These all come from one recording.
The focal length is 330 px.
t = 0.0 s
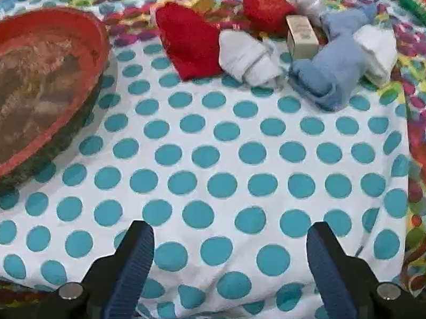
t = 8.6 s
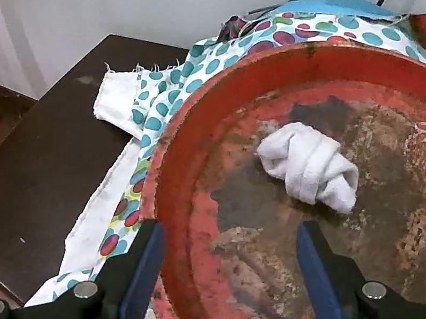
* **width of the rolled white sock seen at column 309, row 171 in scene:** 4.5 centimetres
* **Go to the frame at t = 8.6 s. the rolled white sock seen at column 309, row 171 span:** 7.1 centimetres
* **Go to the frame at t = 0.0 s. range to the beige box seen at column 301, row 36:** 35.0 centimetres
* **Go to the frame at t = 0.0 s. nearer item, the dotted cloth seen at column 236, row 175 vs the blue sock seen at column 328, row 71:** the dotted cloth
